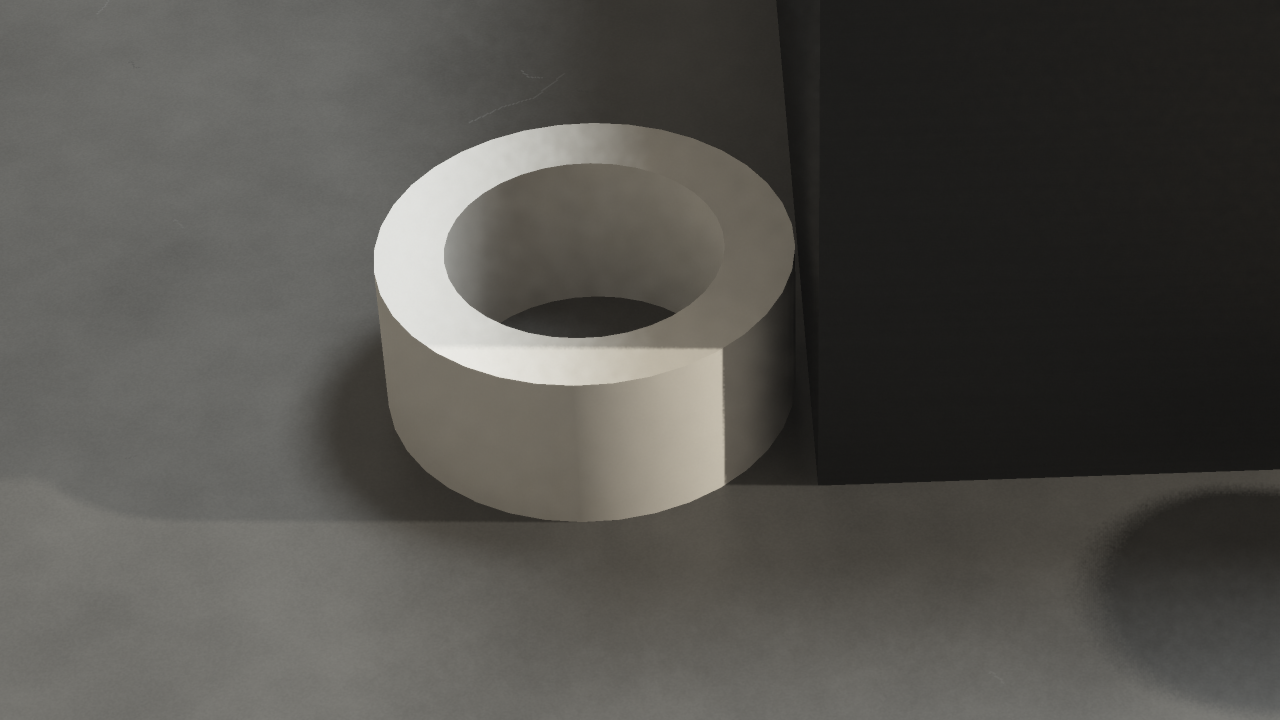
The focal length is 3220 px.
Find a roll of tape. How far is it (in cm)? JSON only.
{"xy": [592, 394], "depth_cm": 82.8}
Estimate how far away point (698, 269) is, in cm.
90.3
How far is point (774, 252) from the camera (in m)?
0.865
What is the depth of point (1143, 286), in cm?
82.2
